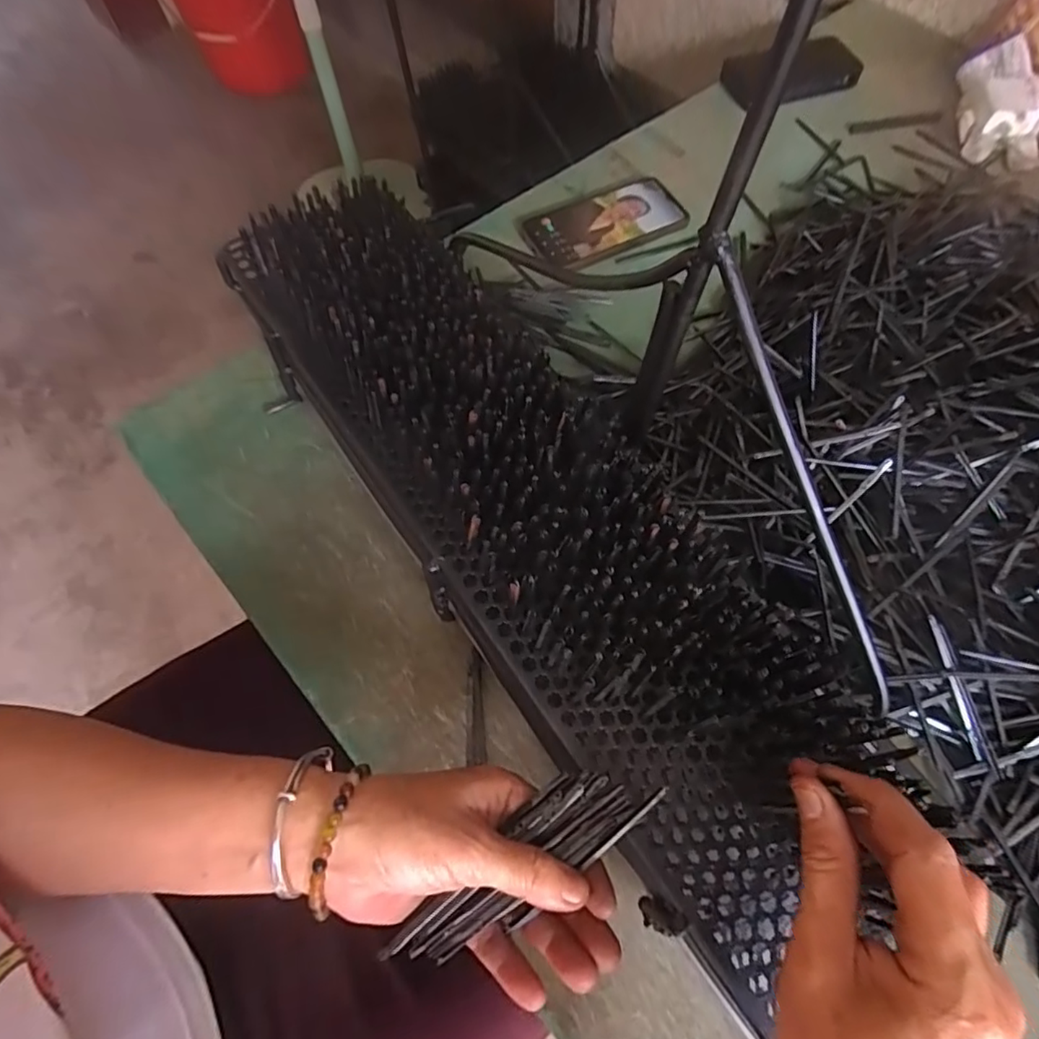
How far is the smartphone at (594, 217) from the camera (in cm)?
57.1
